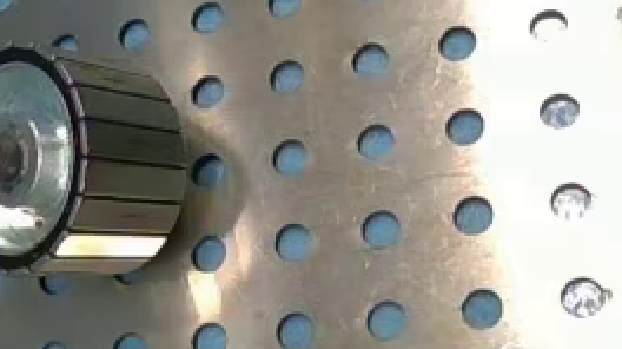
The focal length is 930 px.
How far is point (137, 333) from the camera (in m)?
0.16
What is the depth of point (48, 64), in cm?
14.2
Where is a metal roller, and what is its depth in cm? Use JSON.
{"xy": [64, 145], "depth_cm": 14.2}
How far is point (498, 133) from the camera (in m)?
0.15
